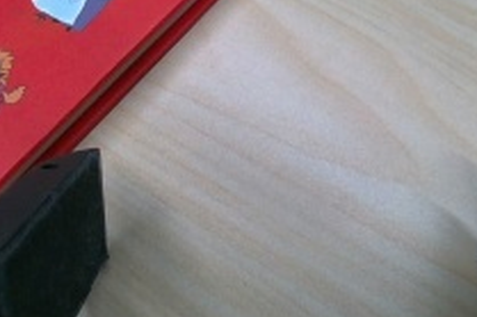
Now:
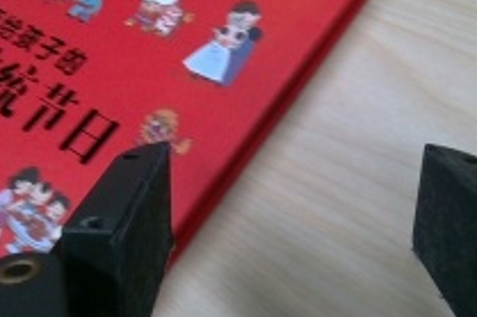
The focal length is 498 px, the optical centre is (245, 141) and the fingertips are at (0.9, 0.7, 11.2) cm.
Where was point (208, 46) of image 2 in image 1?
out of view
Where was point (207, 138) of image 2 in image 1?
[47, 88]
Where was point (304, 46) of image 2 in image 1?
out of view
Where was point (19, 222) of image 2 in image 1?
out of view
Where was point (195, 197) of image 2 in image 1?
[21, 157]
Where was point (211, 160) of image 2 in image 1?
[48, 115]
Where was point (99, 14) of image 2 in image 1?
out of view
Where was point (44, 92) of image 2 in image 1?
out of view
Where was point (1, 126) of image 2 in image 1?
out of view
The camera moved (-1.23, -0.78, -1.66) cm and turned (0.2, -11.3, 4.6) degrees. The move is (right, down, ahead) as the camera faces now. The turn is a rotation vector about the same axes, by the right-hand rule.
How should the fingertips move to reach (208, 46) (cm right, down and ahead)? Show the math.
Match in image 1: out of view, so can't triangulate
Depth by eye ~ 14.7 cm
Right of the camera = (x - centre x) * depth / focal length = (208 - 245) * 14.7 / 498 = -1.1 cm
Down from the camera = (y - centre y) * depth / focal length = (46 - 141) * 14.7 / 498 = -2.8 cm
From the fingertips = (right, down, depth) - fingertips = (-1.1, -2.8, 14.7) - (0.9, 0.7, 11.2) = (-2.0, -3.5, 3.5) cm
Between the fingers? no
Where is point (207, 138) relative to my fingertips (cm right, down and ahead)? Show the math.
Match in image 1: (47, 88)
Lens distortion: small
With the camera's turn undone = (47, 88) rotated by (-0.2, 11.3, -4.6) degrees = (150, 104)
Parallax in x = 150 - 207 = -57 px
Pixels from centre = 150 - 245 = -95 px
Depth = (focal length * move right - pixels from centre * move ahead) / parallax = (498 * (-1.23) - (-95) * (-1.66)) / (-57) = (-612.54 - 157.7) / (-57) = -770.24 / (-57) = 13.5 cm
Right of the camera = (x - centre x) * depth / focal length = (207 - 245) * 13.5 / 498 = -1.0 cm
Down from the camera = (y - centre y) * depth / focal length = (138 - 141) * 13.5 / 498 = -0.1 cm
From the fingertips = (right, down, depth) - fingertips = (-1.0, -0.1, 13.5) - (0.9, 0.7, 11.2) = (-1.9, -0.8, 2.3) cm
Between the fingers? no
